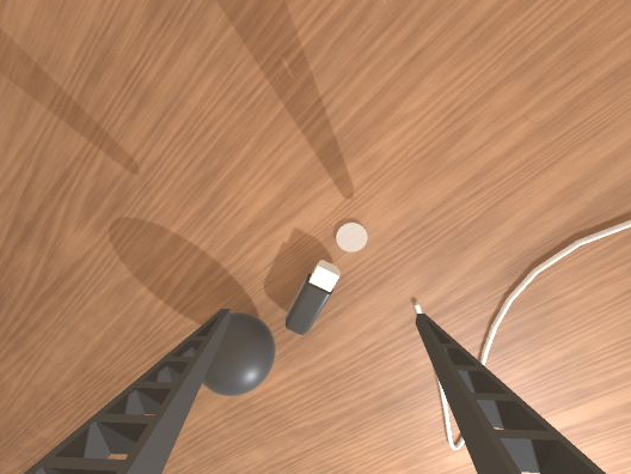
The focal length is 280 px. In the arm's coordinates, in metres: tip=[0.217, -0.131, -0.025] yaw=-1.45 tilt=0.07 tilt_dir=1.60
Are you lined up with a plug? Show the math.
Plug: at (312, 297)
Where the gripper would land: (325, 289)
Gap right in the image ≈ -0.009 m
Gap up in the image ≈ -0.005 m
Image right, in the arm's axes = (cos(yaw), sin(yaw)) = (cos(-1.45), sin(-1.45)) = (0.121, -0.993)
Image up, in the arm's axes = (-sin(yaw), cos(yaw)) = (0.993, 0.121)
Move = gap right × image right + gap up × image up = -0.009 × (0.121, -0.993) + (-0.005) × (0.993, 0.121) = (-0.006, 0.008) m
New position = tip + move = (0.217, -0.131) + (-0.006, 0.008) = (0.211, -0.123) m
Distance to move = √((-0.006)² + 0.008²) = 0.010 m
Lined up (within 0.02 m)? 0.010 < 0.02, so yes
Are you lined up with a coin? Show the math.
Coin: at (351, 237)
Where the gripper would land: (325, 289)
Gap right in the image ≈ 0.016 m
Gap up in the image ≈ 0.033 m
Image right, in the arm's axes = (cos(yaw), sin(yaw)) = (cos(-1.45), sin(-1.45)) = (0.121, -0.993)
Image up, in the arm's axes = (-sin(yaw), cos(yaw)) = (0.993, 0.121)
Move = gap right × image right + gap up × image up = 0.016 × (0.121, -0.993) + 0.033 × (0.993, 0.121) = (0.035, -0.012) m
New position = tip + move = (0.217, -0.131) + (0.035, -0.012) = (0.252, -0.143) m
Distance to move = √(0.035² + (-0.012)²) = 0.037 m
Lined up (within 0.02 m)? 0.037 ≥ 0.02, so no
